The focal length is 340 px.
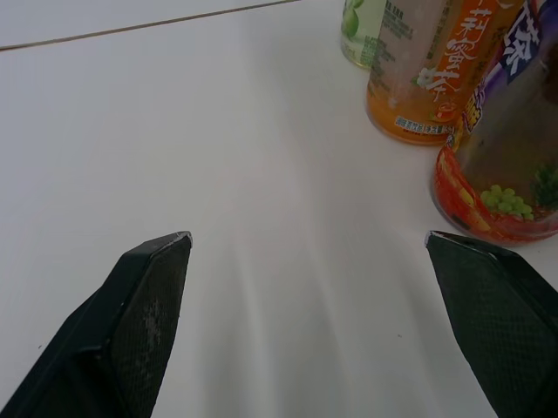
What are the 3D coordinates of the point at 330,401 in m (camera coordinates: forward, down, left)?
(0.139, 0.078, -0.020)

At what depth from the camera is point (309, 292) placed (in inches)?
6.39

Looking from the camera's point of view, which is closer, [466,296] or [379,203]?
[466,296]

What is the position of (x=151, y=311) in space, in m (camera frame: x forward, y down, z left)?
(0.070, 0.021, 0.027)

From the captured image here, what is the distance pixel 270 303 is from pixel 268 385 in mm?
34

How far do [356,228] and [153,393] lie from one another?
130 millimetres

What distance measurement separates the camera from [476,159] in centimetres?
14.4

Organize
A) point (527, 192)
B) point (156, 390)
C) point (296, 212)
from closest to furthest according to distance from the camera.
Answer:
point (156, 390)
point (527, 192)
point (296, 212)

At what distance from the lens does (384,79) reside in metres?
0.181

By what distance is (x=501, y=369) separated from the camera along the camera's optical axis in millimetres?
68

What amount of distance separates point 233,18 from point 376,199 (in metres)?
0.201

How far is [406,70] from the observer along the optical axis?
0.543ft

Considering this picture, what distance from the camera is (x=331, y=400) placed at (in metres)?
0.139

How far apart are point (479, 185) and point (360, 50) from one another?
13.5 cm

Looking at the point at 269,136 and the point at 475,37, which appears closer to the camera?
the point at 475,37

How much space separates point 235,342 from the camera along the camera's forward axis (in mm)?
152

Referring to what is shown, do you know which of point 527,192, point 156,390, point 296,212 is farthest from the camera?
point 296,212

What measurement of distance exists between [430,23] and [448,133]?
0.220 feet

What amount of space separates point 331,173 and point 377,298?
0.074 m

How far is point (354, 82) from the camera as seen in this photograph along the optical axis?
0.239 metres

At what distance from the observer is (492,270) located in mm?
72

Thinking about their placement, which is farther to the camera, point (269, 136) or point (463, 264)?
point (269, 136)

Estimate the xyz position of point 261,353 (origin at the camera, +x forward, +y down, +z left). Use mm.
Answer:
(149, 62, 8)
